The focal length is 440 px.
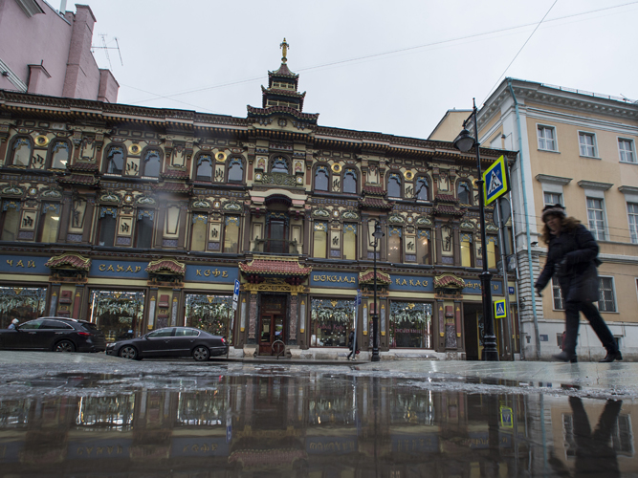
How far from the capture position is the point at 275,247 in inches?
898

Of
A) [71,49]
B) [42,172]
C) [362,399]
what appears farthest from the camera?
[71,49]

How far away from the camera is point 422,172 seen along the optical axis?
82.5ft

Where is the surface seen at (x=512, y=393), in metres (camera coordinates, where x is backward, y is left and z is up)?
(-3.92, -1.76, -1.41)

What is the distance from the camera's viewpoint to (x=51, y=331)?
15.5 meters

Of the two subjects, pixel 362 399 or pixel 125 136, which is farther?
pixel 125 136

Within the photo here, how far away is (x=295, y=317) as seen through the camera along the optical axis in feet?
72.1

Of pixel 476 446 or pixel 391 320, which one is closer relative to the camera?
pixel 476 446

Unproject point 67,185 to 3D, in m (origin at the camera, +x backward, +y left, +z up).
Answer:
(-21.67, 12.22, 2.59)

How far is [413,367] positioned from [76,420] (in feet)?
20.8

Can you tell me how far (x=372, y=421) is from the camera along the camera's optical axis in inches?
104

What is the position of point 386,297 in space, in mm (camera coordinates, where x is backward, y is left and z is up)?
(-22885, -3600, -3093)

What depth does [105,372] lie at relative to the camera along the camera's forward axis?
6545 mm

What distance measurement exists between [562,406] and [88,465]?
2846mm

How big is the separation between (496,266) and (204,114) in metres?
18.2

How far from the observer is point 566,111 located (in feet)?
84.2

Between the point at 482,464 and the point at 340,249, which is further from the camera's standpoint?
the point at 340,249

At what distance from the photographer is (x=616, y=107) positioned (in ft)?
84.9

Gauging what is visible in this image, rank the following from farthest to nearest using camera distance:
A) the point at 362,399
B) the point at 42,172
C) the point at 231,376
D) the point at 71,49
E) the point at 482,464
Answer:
the point at 71,49 > the point at 42,172 > the point at 231,376 > the point at 362,399 > the point at 482,464

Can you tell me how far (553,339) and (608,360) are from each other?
1921cm

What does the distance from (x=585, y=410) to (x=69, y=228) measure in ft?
76.3

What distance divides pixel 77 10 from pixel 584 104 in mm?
33268

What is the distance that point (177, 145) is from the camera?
23192mm
